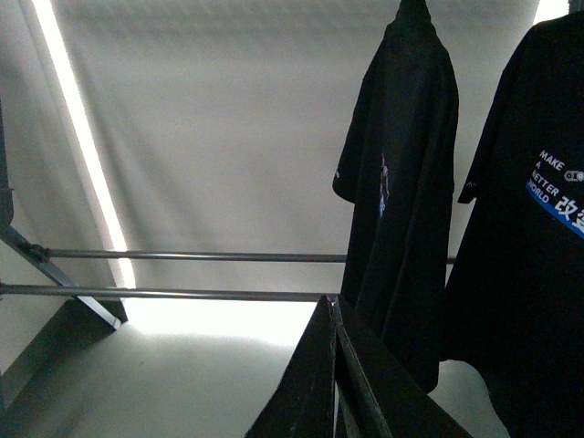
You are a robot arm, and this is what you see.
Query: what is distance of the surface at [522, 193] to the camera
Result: 645 mm
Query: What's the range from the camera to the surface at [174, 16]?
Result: 1083 mm
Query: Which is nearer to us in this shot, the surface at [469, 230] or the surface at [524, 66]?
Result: the surface at [524, 66]
